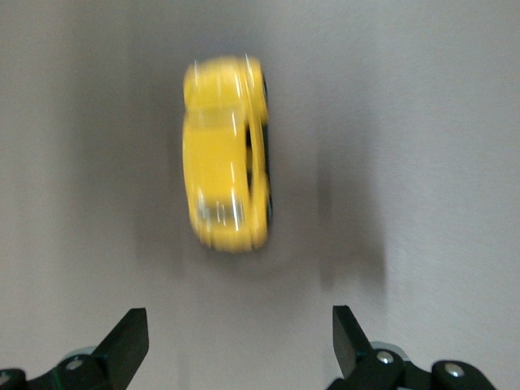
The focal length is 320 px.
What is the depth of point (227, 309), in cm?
19.3
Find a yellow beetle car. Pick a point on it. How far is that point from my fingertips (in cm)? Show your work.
Where the fingertips would meet: at (241, 310), depth ~ 16.4 cm
Yellow beetle car: at (224, 132), depth ~ 15.5 cm
Ahead = object depth - fingertip depth = 15.5 - 16.4 = -0.9 cm
Right of the fingertips ~ -0.8 cm
Down from the fingertips ~ -9.1 cm
Total distance = sqrt(ahead**2 + right**2 + down**2) = sqrt((-0.9)**2 + (-0.8)**2 + (-9.1)**2) = 9.2 cm
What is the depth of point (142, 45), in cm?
20.1
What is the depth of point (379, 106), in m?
0.174
